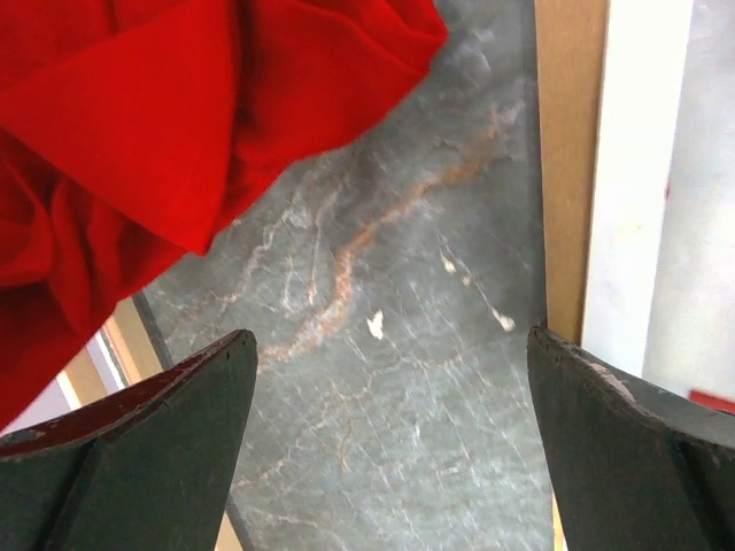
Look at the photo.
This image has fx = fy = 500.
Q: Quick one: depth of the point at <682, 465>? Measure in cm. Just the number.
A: 6.6
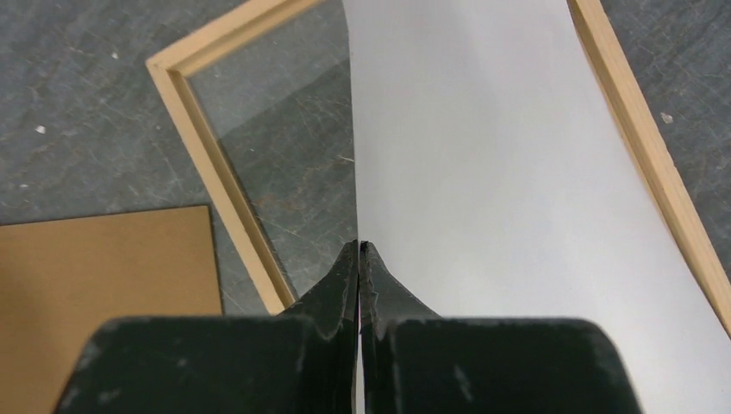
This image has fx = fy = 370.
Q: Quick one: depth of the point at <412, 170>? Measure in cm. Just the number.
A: 28.5
